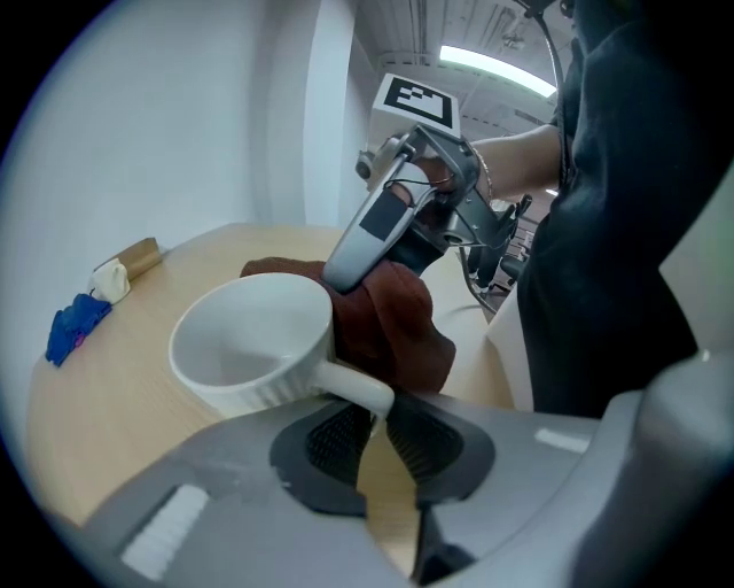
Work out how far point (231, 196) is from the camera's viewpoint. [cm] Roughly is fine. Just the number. 63
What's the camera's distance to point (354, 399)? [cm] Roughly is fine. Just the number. 9
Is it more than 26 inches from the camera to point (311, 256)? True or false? False.
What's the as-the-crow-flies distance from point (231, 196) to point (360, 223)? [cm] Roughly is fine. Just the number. 95
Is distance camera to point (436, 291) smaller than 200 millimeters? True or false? False.
